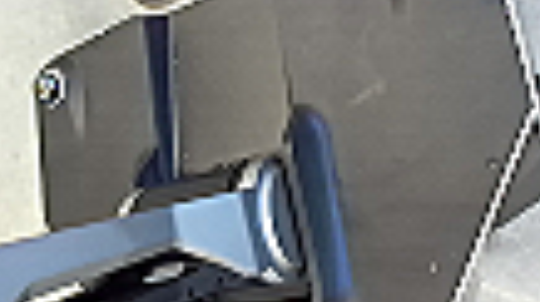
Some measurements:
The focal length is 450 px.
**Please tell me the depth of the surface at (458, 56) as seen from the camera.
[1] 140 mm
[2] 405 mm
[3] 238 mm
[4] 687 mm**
2

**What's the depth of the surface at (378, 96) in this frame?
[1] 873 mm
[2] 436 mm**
2

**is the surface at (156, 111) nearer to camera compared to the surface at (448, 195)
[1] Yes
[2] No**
2

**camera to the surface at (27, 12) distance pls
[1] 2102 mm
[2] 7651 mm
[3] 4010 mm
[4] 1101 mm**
4

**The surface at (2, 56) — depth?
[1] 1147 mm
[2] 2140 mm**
1

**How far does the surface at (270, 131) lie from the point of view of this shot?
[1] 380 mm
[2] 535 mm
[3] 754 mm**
2

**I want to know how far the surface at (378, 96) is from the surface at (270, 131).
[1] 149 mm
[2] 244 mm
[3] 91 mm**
1

